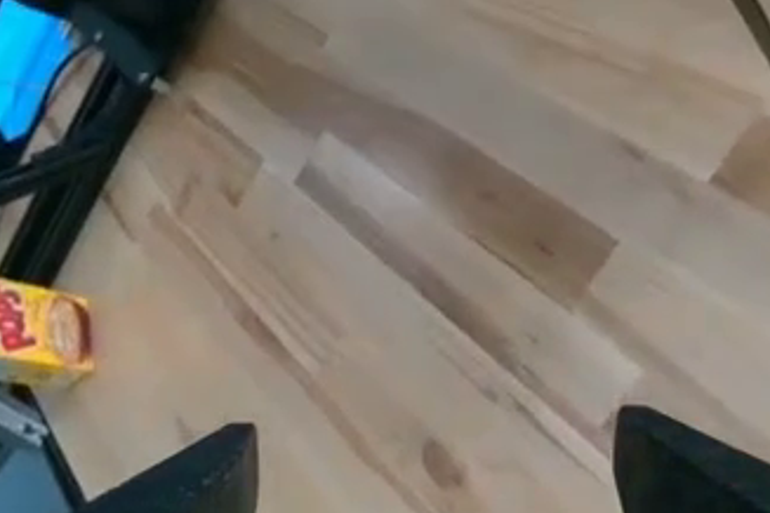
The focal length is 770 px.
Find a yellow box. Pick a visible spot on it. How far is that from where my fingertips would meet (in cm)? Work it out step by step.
Where the fingertips would meet: at (433, 439), depth ≈ 10.9 cm
Yellow box: at (8, 328), depth ≈ 61.5 cm
Ahead = object depth - fingertip depth = 61.5 - 10.9 = 50.6 cm
Right of the fingertips ≈ -29.4 cm
Down from the fingertips ≈ -0.4 cm
Straight-line distance = √(ahead² + right² + down²) = √(50.6² + (-29.4)² + (-0.4)²) = 58.5 cm
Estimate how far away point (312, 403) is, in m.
0.495
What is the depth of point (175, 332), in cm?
60.0
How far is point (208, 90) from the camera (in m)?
0.633
